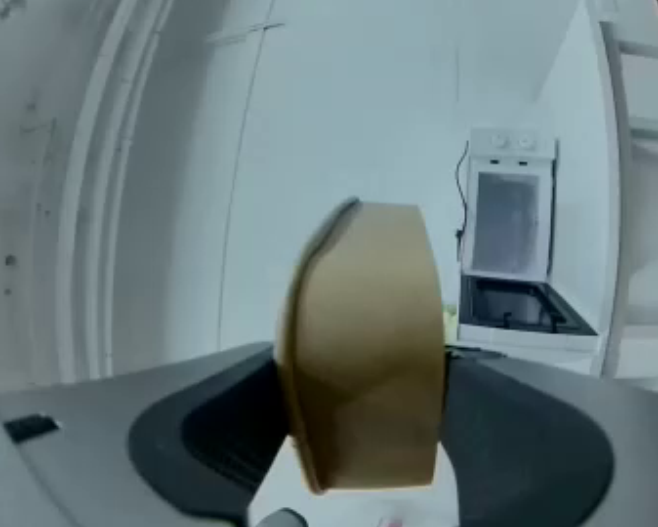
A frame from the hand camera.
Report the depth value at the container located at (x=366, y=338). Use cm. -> About 9.7 centimetres
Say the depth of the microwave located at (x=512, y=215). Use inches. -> About 30.6 inches
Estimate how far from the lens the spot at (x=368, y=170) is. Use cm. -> About 128.9 centimetres
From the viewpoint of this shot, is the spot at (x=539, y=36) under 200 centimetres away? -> Yep
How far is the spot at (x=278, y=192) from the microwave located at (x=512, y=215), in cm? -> About 114.0 centimetres
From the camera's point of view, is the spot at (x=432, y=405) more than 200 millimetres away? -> Nope
